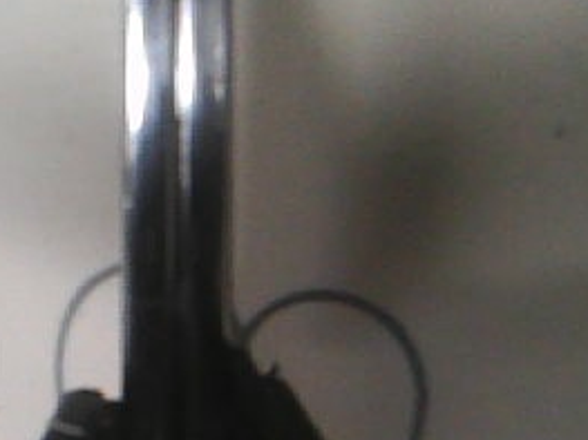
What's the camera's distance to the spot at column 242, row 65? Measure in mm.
Approximately 126 mm.
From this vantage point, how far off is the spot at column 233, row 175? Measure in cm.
Approximately 13.0 cm.
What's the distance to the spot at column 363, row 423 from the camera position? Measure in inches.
Approximately 5.5 in.
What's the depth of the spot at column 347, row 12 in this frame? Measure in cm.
Approximately 12.1 cm.
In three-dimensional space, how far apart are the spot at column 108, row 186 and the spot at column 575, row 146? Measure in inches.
Approximately 2.1 in.
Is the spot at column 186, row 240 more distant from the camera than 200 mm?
No.
